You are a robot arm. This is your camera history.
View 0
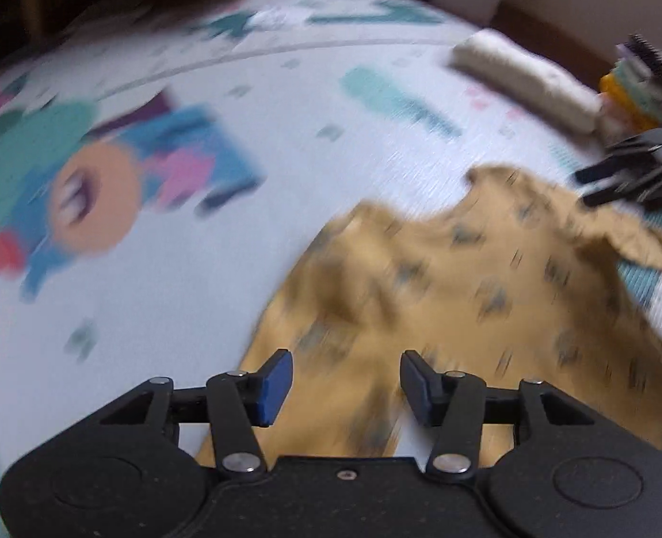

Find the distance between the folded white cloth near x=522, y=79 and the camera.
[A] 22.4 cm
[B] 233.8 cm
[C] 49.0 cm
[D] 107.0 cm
C
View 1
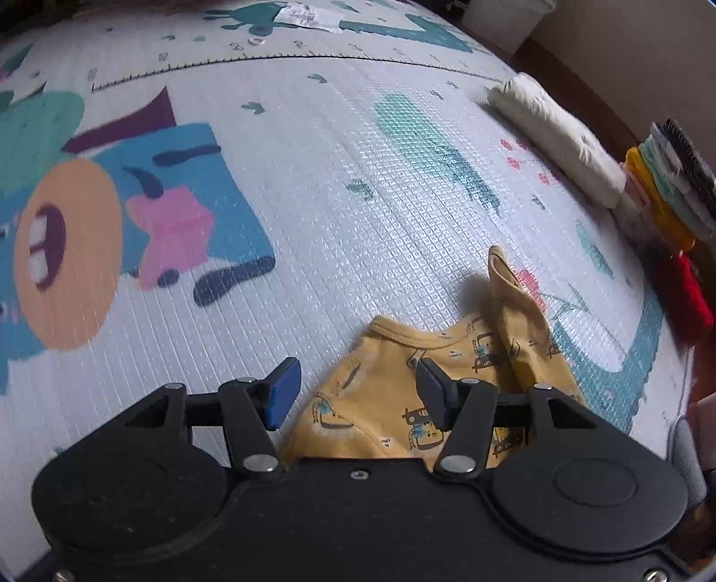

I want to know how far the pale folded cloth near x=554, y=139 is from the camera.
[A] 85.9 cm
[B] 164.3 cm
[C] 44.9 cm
C
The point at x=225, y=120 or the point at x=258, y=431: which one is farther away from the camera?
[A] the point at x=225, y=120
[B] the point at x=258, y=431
A
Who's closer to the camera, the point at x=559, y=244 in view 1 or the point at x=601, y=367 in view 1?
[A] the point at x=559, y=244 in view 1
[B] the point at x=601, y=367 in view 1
B
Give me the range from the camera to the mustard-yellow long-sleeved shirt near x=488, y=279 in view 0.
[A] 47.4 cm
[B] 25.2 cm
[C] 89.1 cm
B
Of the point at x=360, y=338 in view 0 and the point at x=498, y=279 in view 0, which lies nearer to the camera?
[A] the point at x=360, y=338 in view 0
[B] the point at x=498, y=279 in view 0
A
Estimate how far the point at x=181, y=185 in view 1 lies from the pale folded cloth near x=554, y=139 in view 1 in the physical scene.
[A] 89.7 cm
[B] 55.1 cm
B
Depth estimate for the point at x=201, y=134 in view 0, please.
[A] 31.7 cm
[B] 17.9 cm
A
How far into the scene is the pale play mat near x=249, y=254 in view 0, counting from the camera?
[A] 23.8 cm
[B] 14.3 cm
A
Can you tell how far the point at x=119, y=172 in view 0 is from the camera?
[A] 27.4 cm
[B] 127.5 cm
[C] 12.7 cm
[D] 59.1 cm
A
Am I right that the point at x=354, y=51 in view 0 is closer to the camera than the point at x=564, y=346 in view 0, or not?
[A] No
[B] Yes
A
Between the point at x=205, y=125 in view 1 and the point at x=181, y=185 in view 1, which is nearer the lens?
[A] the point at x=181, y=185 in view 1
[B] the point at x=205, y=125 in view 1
A
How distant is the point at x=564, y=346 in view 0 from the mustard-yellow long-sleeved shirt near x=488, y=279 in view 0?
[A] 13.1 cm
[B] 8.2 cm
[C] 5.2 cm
B
